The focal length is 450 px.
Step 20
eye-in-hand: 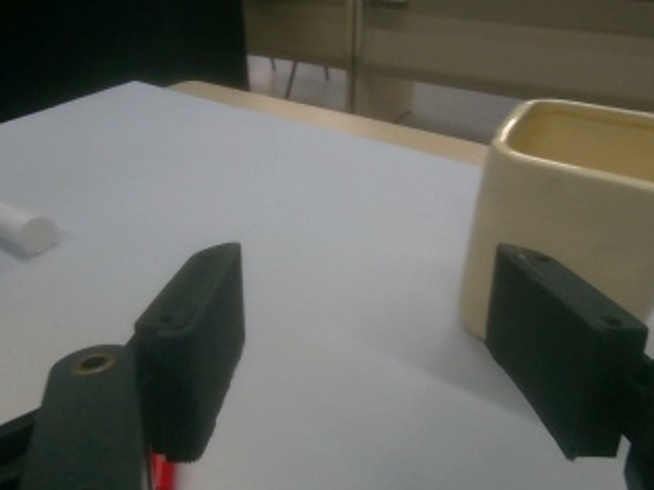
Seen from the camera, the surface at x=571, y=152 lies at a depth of 23.9cm.
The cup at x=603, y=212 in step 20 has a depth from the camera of 17.7cm.
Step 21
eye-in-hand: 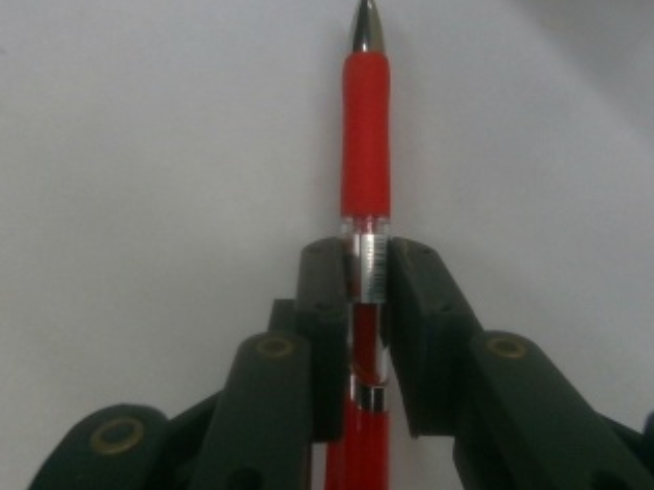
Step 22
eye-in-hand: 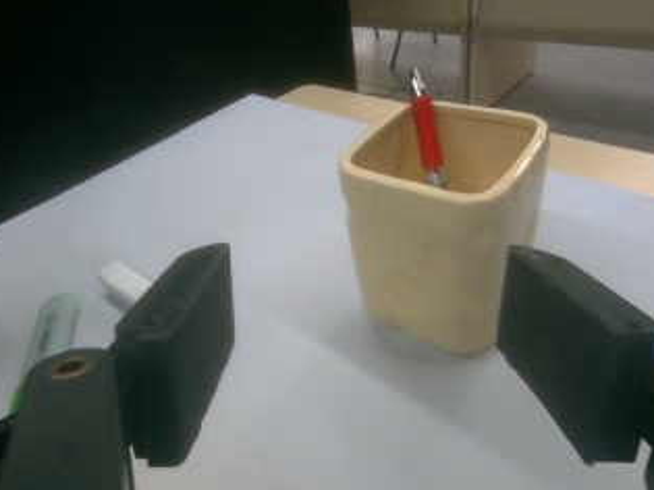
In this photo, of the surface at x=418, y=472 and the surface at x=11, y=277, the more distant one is the surface at x=11, y=277.
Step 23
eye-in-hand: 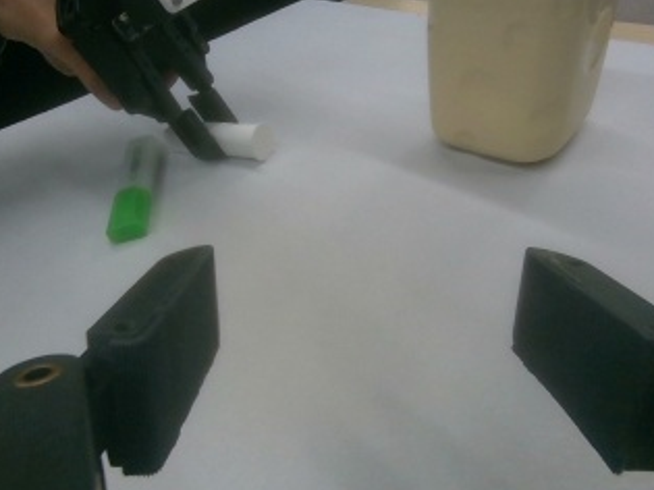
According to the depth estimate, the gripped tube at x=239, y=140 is 32.1cm from the camera.
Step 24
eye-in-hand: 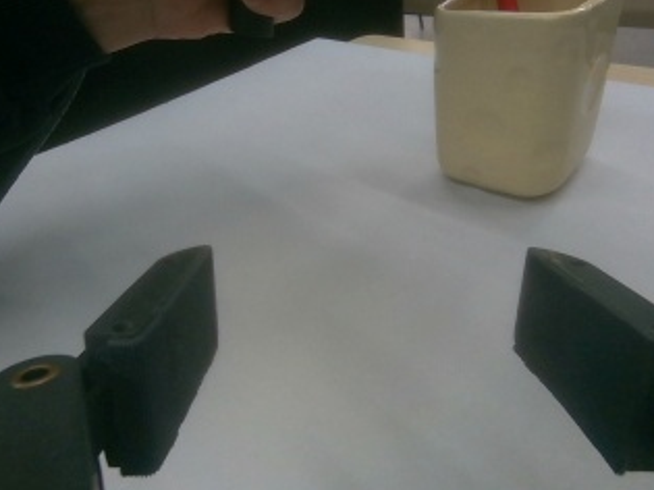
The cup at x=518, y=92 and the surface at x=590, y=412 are 20.5cm apart.
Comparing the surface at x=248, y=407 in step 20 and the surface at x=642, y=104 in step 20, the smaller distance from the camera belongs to the surface at x=248, y=407 in step 20.
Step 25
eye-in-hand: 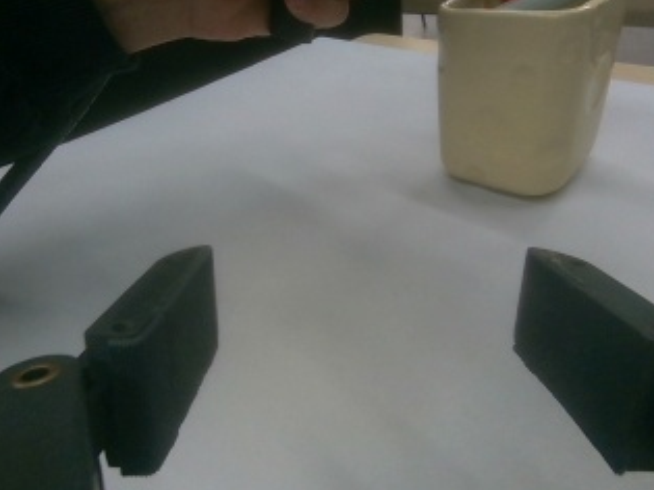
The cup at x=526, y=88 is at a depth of 24.0cm.
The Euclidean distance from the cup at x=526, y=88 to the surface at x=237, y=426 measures 22.3cm.
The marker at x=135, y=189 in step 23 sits 30.5cm from the camera.
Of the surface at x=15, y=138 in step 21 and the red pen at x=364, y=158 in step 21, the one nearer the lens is the red pen at x=364, y=158 in step 21.
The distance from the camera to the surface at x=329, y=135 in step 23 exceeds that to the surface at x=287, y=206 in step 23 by 5.6cm.
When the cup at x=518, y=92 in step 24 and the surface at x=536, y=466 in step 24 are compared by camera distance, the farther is the cup at x=518, y=92 in step 24.
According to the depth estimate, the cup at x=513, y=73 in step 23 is 23.6cm from the camera.
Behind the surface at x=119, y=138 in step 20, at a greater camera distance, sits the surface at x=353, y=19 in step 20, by 123.7cm.
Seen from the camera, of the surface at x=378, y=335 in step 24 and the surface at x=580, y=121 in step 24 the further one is the surface at x=580, y=121 in step 24.
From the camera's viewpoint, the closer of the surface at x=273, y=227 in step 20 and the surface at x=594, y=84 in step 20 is the surface at x=273, y=227 in step 20.
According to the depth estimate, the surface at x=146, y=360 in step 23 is 6.5cm from the camera.
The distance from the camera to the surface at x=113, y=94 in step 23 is 29.3cm.
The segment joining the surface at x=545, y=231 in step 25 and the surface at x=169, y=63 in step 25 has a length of 49.0cm.
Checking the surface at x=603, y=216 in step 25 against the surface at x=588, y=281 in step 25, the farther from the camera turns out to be the surface at x=603, y=216 in step 25.
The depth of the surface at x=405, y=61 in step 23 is 41.6cm.
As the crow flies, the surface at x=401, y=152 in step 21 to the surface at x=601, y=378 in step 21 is 8.0cm.
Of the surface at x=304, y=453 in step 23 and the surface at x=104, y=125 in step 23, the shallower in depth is the surface at x=304, y=453 in step 23.
